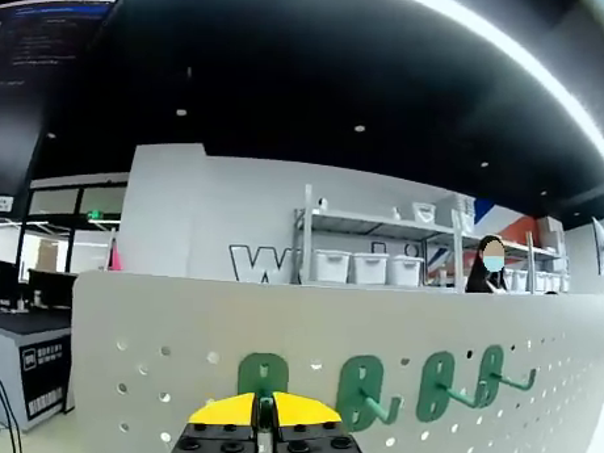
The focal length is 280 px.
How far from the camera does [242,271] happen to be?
2.536m

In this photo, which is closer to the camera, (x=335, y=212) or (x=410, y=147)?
(x=335, y=212)

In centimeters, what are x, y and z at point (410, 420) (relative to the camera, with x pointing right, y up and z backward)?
(6.9, -10.9, -12.5)

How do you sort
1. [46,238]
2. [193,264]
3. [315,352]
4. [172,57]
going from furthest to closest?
1. [46,238]
2. [193,264]
3. [172,57]
4. [315,352]

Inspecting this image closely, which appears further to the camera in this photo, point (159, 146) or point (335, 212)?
point (159, 146)

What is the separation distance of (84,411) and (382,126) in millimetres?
2826

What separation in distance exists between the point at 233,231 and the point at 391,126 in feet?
6.146

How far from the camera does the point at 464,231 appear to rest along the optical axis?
2445mm

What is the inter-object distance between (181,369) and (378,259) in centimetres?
221.6

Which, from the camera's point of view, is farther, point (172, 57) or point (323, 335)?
point (172, 57)

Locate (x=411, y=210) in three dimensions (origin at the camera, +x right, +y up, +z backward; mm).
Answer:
(1101, 181, -2642)

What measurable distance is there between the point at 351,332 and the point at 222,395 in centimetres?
7.3

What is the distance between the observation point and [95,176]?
2930 mm

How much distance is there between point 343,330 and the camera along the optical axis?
132 millimetres

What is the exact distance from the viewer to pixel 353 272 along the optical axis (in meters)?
2.209

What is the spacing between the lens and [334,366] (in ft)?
0.417

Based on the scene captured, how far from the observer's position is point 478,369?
139mm

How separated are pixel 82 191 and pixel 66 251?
85.2 cm

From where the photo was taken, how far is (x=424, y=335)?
0.138m

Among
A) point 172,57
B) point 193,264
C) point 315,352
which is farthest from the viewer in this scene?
point 193,264

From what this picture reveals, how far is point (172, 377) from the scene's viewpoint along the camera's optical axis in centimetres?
11.4

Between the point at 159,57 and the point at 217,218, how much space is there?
1625mm

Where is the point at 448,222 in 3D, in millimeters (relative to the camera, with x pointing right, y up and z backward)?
(1483, 83, -2537)
